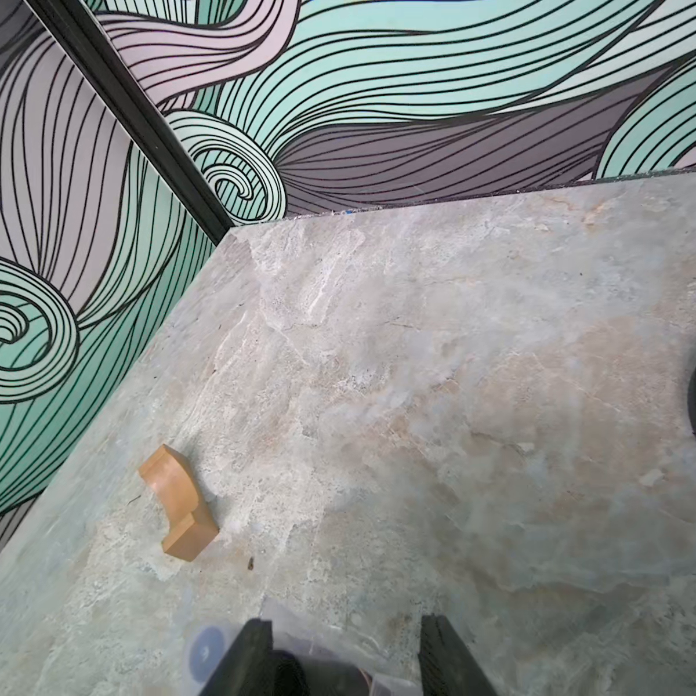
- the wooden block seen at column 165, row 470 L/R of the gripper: left
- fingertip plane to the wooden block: 13.9 centimetres
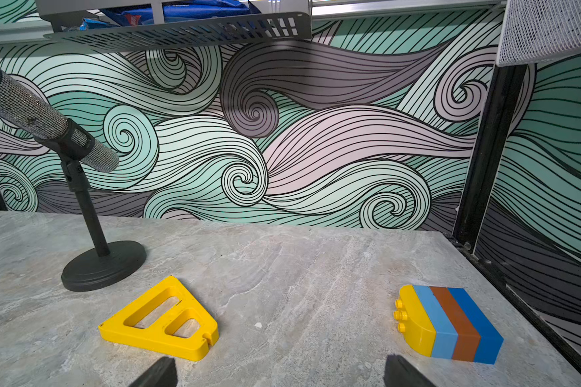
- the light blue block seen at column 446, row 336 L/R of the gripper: right
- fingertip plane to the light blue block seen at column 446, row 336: 6.9 centimetres
